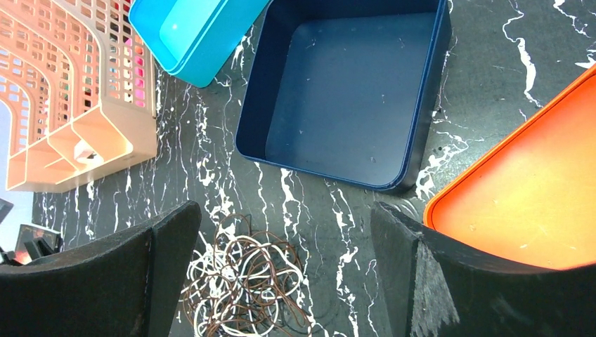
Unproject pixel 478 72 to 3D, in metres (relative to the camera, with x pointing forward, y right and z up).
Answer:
(0.272, 0.162, 0.089)

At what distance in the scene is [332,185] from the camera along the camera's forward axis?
33.1 centimetres

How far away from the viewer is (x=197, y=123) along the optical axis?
453 mm

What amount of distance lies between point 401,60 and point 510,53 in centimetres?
9.2

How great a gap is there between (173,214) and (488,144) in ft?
0.85

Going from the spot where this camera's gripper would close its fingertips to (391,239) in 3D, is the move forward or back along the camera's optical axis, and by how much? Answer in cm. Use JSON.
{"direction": "back", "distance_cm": 3.3}

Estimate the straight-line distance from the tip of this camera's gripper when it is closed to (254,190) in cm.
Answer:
23.9

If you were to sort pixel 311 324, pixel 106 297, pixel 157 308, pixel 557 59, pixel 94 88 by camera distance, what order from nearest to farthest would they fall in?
pixel 106 297 < pixel 157 308 < pixel 557 59 < pixel 311 324 < pixel 94 88

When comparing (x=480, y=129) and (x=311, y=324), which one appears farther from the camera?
(x=311, y=324)

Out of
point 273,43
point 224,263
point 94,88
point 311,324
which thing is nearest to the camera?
point 311,324

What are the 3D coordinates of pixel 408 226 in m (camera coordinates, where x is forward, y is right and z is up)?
(0.105, 0.038, -0.019)

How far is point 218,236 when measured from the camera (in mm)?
403

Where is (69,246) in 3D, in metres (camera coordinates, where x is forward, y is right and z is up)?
(0.601, -0.457, -0.148)

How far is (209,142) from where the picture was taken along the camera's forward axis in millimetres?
435

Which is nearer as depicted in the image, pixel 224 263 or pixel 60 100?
pixel 224 263

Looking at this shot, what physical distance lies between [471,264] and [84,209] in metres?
0.69

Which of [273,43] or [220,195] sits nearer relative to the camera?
[273,43]

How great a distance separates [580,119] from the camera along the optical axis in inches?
9.09

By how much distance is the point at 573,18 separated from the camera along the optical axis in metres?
0.24

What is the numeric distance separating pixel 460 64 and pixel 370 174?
0.13 meters

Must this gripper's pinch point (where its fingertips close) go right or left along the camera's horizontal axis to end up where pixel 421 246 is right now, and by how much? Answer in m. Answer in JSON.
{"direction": "right", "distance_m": 0.044}

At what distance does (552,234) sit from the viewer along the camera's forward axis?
0.23 m

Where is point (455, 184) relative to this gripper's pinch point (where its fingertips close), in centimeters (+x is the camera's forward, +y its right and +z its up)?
(9.2, 13.2, 0.7)

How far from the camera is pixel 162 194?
474mm

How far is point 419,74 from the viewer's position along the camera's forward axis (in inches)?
11.67

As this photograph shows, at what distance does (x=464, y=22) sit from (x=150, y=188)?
476 millimetres

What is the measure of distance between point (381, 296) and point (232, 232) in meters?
0.20
